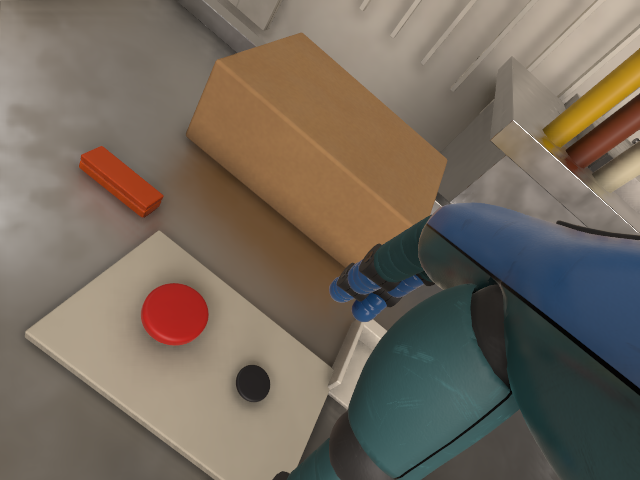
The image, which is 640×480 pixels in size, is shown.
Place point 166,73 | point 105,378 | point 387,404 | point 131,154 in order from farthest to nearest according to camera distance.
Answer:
point 166,73 > point 131,154 > point 105,378 > point 387,404

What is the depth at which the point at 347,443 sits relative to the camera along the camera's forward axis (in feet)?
0.31

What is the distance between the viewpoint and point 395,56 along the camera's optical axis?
1.38 m

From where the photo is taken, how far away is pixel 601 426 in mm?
53

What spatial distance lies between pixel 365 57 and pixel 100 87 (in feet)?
3.61

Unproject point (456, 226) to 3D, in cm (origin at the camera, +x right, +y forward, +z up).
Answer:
(3.8, 11.1, 0.4)

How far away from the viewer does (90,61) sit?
1.789 ft

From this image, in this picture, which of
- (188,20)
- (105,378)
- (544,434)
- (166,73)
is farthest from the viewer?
(188,20)

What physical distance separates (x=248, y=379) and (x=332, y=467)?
301 mm

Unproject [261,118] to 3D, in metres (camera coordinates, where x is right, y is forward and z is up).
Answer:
(-0.074, 0.497, 0.154)

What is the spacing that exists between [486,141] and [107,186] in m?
0.79

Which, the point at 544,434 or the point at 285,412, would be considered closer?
the point at 544,434

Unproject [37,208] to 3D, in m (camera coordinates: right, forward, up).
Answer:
(-0.281, 0.389, 0.031)

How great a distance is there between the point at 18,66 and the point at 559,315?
0.62 metres

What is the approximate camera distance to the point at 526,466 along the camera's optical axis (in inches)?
21.66

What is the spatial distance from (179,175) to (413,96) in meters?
1.14

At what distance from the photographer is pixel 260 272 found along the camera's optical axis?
49.4 cm

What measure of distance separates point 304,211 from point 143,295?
244 mm

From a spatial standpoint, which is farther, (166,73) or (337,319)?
(166,73)

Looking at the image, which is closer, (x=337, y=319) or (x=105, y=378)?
(x=105, y=378)

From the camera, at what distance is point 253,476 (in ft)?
1.13

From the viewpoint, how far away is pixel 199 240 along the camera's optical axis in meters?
0.47

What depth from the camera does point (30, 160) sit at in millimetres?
414
